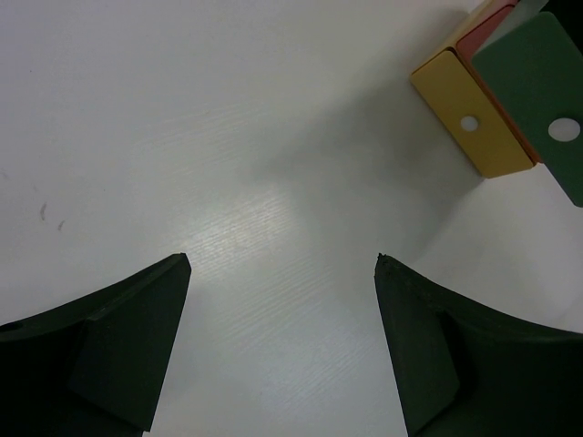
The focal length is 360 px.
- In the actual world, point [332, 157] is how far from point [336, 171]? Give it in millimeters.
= 16
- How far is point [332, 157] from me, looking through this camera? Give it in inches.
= 16.0
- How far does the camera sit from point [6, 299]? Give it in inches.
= 10.5
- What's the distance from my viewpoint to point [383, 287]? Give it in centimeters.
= 13.8
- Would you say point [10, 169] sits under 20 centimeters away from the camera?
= No.
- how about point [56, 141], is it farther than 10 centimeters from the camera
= Yes.
